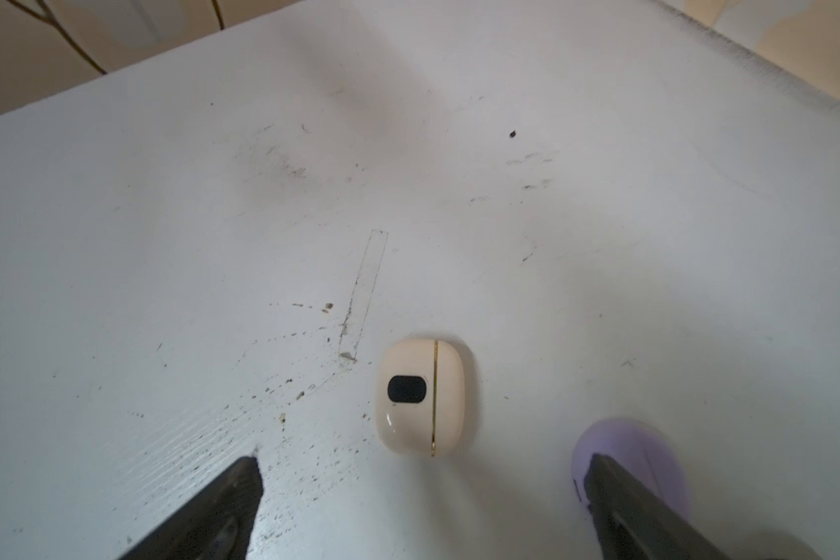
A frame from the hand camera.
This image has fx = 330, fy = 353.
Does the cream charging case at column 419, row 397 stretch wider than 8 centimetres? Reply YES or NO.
NO
